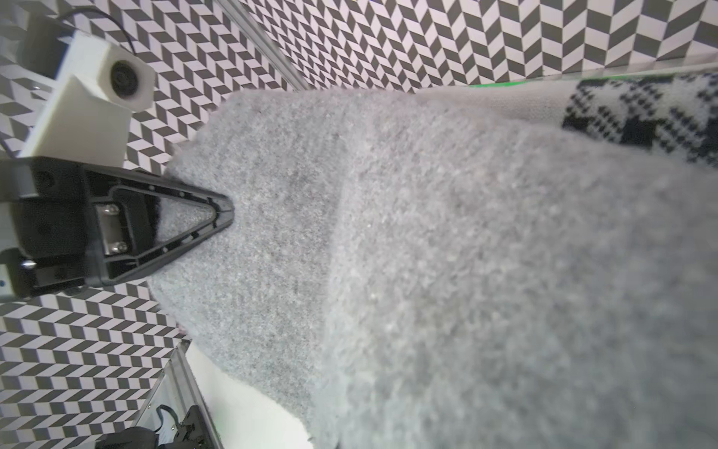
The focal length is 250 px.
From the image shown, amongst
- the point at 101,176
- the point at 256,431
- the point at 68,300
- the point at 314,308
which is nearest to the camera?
the point at 314,308

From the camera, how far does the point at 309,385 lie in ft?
0.402

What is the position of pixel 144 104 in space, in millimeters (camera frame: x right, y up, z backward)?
(-165, 87, -187)

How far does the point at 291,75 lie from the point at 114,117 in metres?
0.620

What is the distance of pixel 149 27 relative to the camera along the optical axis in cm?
51.1

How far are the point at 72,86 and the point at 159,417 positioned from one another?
64.4 centimetres

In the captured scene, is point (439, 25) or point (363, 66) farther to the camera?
point (363, 66)

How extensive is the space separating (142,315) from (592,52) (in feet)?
3.069

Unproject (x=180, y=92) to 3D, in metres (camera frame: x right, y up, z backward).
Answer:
(-0.424, 0.291, -0.572)

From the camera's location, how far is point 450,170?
67 millimetres

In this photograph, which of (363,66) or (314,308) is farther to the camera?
(363,66)

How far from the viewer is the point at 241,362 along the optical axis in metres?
0.150

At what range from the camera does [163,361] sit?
0.636m

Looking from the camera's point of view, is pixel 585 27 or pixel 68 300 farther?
pixel 68 300

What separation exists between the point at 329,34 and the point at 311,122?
0.509 meters

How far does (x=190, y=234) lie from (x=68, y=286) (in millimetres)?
67

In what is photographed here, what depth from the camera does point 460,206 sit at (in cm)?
6.1

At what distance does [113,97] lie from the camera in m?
0.167

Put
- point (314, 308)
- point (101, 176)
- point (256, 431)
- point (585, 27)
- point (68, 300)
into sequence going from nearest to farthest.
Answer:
point (314, 308) → point (101, 176) → point (585, 27) → point (256, 431) → point (68, 300)

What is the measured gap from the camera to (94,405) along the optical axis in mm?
564

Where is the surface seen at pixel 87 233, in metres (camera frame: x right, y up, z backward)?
(-0.165, -0.002, -0.149)

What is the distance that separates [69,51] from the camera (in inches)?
5.67

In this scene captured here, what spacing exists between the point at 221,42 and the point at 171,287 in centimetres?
66.0
